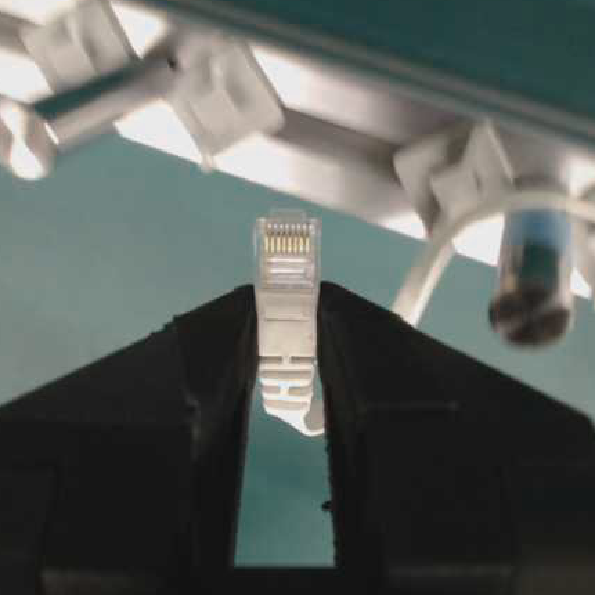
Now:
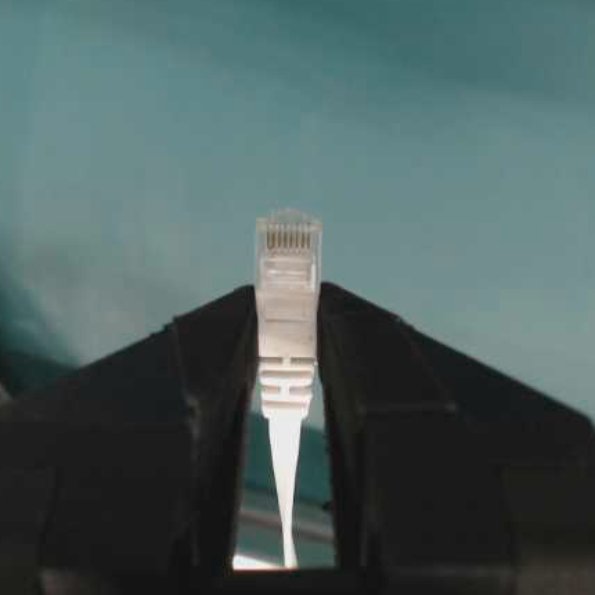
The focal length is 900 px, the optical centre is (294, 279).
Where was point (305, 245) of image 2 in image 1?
moved
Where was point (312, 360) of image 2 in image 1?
moved
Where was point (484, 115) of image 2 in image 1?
out of view
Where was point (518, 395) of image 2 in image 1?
on the gripper
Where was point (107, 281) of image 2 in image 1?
out of view
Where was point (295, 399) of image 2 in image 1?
moved
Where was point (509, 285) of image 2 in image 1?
out of view
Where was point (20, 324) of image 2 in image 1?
out of view
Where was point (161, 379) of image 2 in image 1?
on the gripper
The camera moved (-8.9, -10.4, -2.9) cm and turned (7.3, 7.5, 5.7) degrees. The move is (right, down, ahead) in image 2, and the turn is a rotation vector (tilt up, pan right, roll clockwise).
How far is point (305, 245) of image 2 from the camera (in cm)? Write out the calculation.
In image 1: it moved, so can't triangulate
Depth ≈ 15.3 cm
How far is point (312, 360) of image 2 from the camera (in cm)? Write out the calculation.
In image 1: it moved, so can't triangulate
Depth ≈ 15.7 cm
